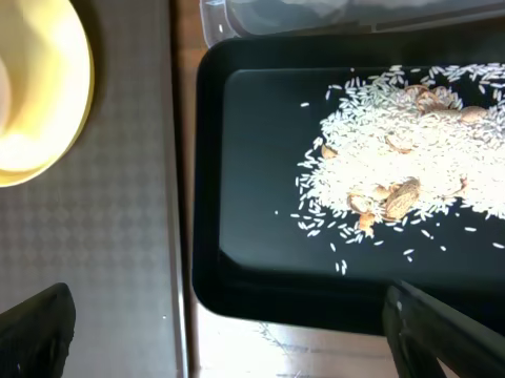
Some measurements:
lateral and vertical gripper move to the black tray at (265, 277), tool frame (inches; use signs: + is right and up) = 1.3, -4.0
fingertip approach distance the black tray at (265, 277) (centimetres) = 14.1
